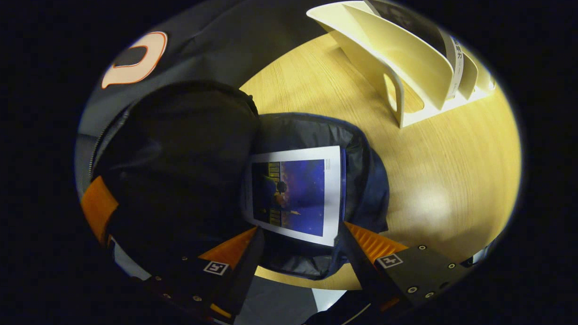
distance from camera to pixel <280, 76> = 15.4 inches.
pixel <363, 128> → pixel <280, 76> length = 12.8 inches.
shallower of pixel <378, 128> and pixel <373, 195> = Pixel <373, 195>.
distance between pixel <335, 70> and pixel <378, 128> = 7.7 inches.
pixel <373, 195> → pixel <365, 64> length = 8.9 inches.
